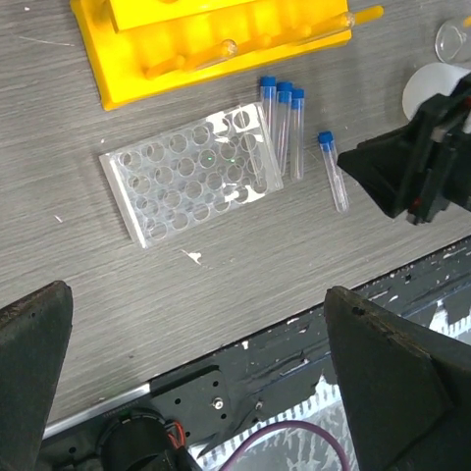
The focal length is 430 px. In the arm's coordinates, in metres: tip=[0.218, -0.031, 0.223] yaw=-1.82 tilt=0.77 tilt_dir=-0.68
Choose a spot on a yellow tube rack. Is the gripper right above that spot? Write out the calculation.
Yellow tube rack: at (165, 44)
Going straight down, the gripper lands at: (101, 213)
Offset right in the picture: about 0.049 m
Offset up in the picture: about 0.128 m
Picture right, in the arm's axes = (cos(yaw), sin(yaw)) = (cos(-1.82), sin(-1.82)) = (-0.247, -0.969)
Picture up, in the arm's axes = (-sin(yaw), cos(yaw)) = (0.969, -0.247)
Move = offset right * picture right + offset up * picture up = 0.049 * (-0.247, -0.969) + 0.128 * (0.969, -0.247) = (0.112, -0.079) m
New position = tip + move = (0.218, -0.031) + (0.112, -0.079) = (0.330, -0.110) m
Length of the move = sqrt(0.112^2 + (-0.079)^2) = 0.137 m
Lined up (within 0.02 m)? 0.137 >= 0.02, so no
